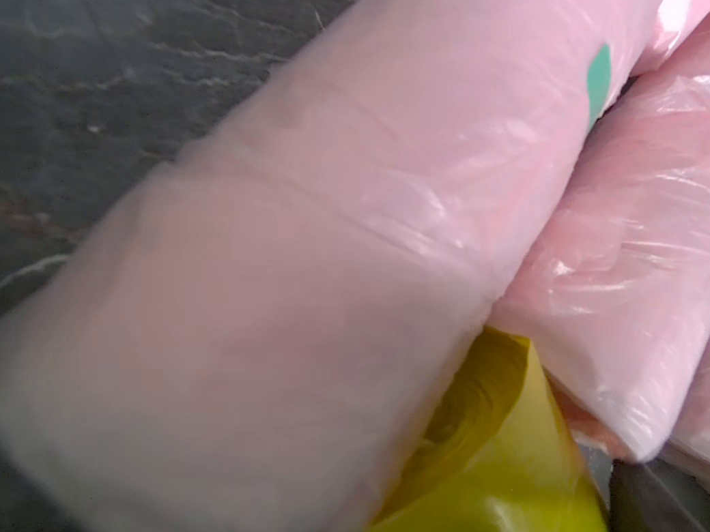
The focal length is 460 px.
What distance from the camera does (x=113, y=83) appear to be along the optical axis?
8.8 cm

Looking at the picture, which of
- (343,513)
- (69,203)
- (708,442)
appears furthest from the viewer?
(708,442)

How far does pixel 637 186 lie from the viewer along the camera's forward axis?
9.1 centimetres

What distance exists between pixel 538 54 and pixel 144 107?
0.225 ft

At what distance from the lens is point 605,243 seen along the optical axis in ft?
0.277

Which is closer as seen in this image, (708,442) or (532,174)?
(532,174)

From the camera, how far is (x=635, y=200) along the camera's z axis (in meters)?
0.089

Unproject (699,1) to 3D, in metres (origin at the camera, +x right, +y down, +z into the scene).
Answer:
(0.094, -0.069, 0.104)

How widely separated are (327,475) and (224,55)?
0.073 meters

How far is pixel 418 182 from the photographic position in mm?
65

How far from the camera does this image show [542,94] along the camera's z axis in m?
0.071

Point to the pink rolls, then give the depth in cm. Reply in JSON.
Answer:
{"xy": [381, 185], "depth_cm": 6.3}

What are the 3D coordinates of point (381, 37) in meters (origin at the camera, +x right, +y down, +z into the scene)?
(0.004, -0.032, 0.067)

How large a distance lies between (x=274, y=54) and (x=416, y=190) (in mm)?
51

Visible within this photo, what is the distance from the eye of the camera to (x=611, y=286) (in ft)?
0.268

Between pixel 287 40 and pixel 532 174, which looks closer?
pixel 532 174

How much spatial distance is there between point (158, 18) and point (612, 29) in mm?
83

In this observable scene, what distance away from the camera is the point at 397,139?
64 millimetres
